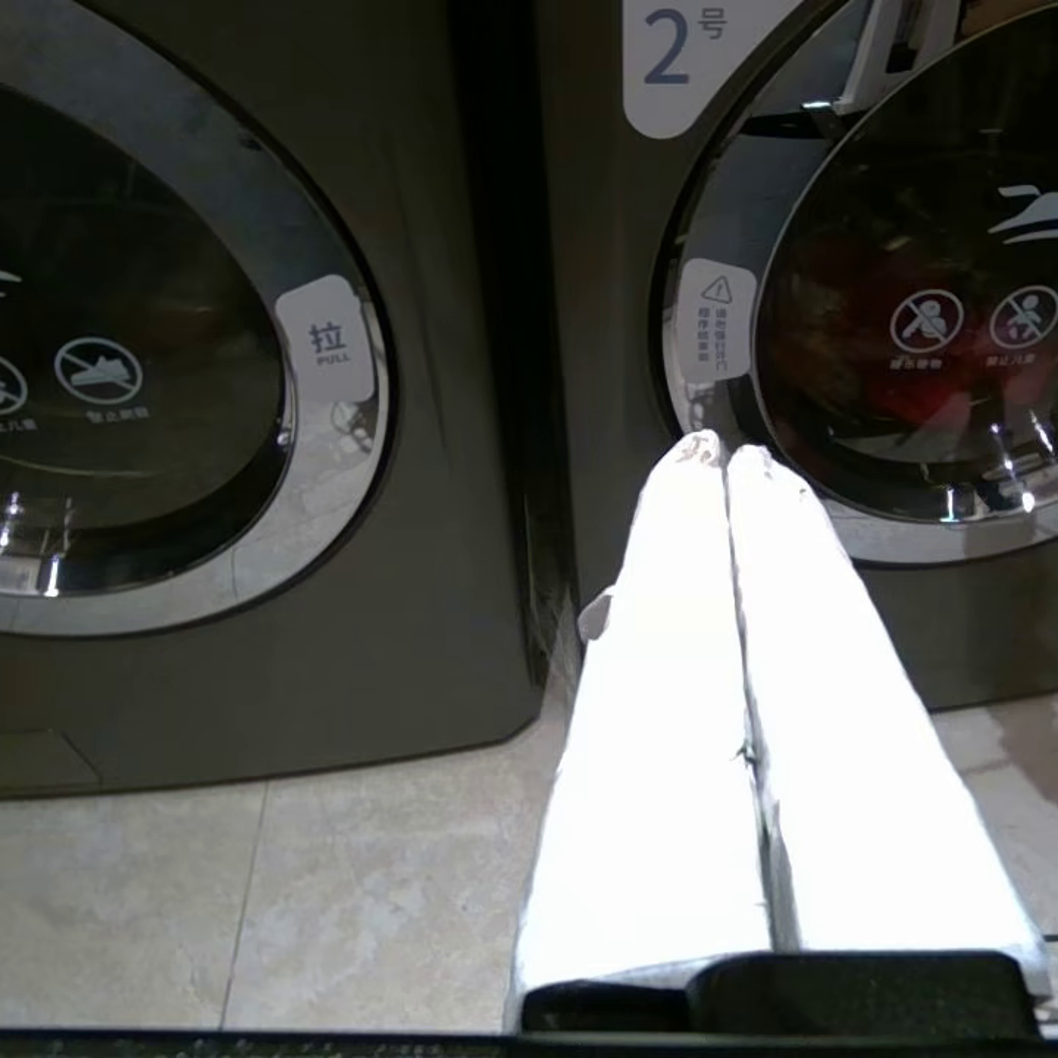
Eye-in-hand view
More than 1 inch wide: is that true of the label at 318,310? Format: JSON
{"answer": true}
